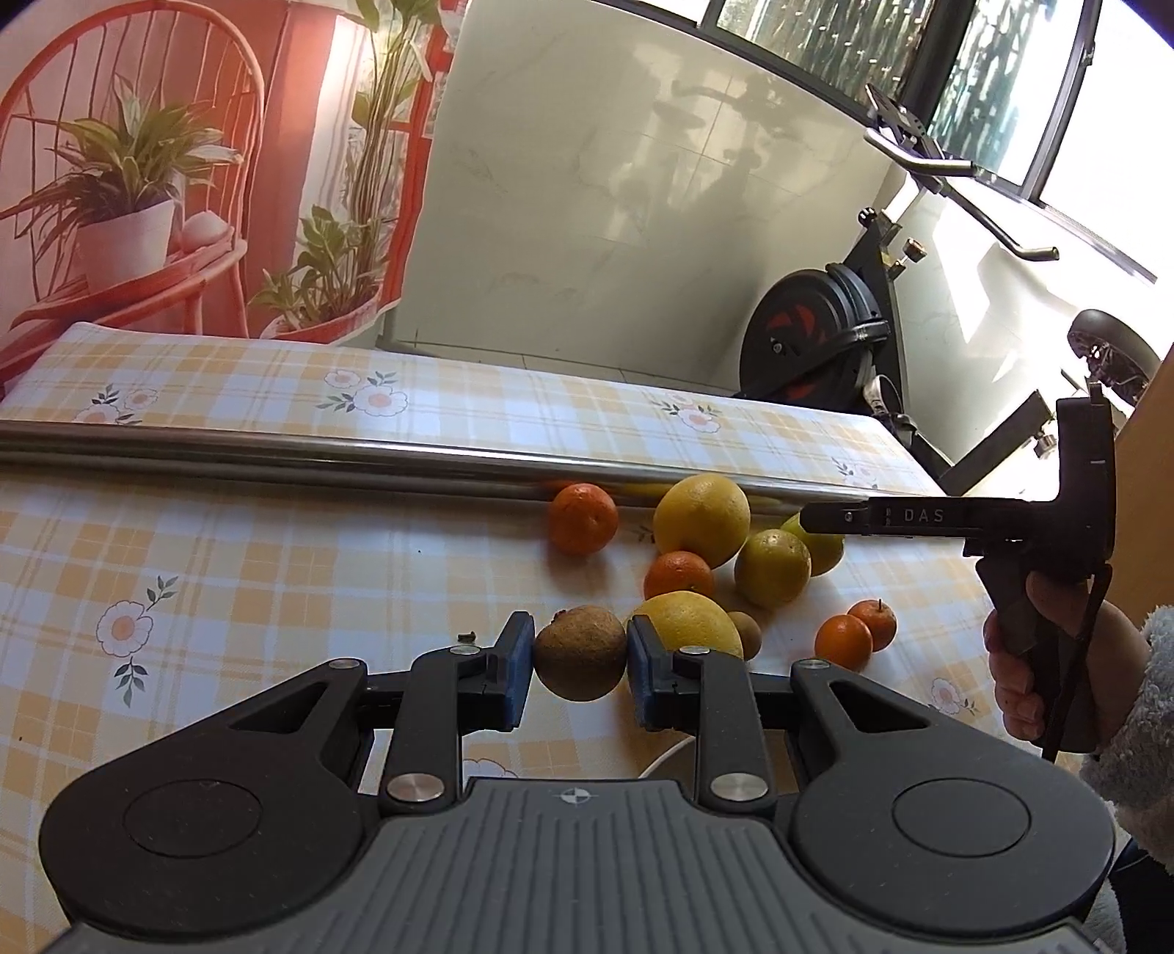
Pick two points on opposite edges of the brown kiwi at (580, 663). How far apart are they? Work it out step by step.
Actual span ≈ 2.5 cm
Endpoints: (580, 606), (580, 701)
Apparent span = 701 − 606 = 95 px
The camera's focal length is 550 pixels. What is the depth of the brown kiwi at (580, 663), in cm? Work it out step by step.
Distance = focal length × actual span / apparent span = 550 × 2.5 / 95 = 14.5 cm
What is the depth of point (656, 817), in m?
0.055
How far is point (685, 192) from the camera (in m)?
1.261
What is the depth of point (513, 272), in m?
1.309
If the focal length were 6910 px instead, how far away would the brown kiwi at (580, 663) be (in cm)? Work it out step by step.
Distance = focal length × actual span / apparent span = 6910 × 2.5 / 95 = 181.8 cm
